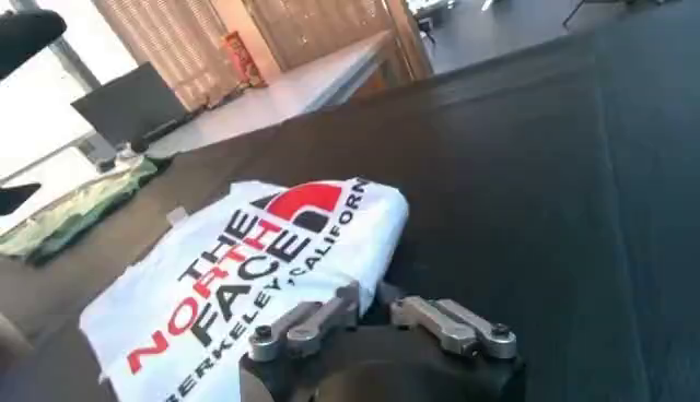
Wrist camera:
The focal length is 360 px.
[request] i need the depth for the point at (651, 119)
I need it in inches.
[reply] 10.0 in
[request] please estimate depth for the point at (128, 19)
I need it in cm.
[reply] 152.7 cm
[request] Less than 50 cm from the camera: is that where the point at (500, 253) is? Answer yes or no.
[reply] Yes
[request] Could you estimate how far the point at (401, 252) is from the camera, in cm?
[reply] 25.8 cm
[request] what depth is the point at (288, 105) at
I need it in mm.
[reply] 900 mm
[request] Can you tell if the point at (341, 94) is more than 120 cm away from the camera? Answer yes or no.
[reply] No
